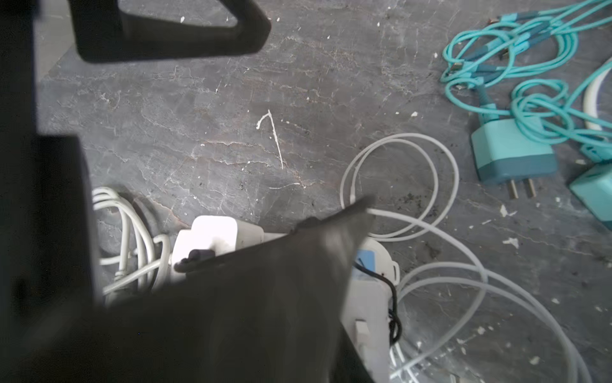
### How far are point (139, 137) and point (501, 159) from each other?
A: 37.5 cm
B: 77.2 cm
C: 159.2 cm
A

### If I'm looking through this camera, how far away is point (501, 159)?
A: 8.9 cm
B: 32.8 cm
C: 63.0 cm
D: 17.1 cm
D

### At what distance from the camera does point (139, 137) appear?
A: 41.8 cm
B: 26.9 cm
B

